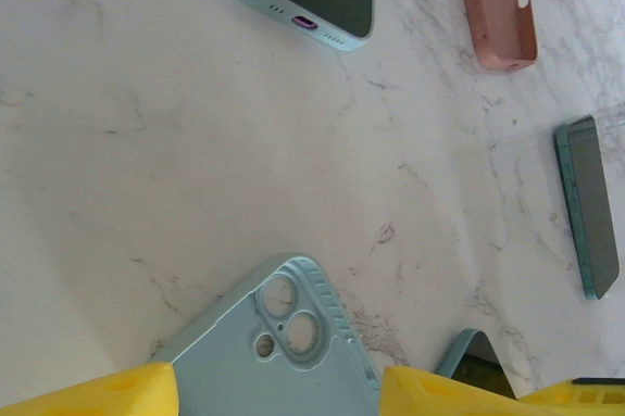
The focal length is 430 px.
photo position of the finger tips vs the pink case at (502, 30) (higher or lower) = Lower
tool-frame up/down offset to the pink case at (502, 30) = Up: 6.4 cm
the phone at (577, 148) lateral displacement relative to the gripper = Right: 23.2 cm
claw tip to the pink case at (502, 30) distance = 30.3 cm
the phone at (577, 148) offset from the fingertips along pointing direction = 26.6 cm
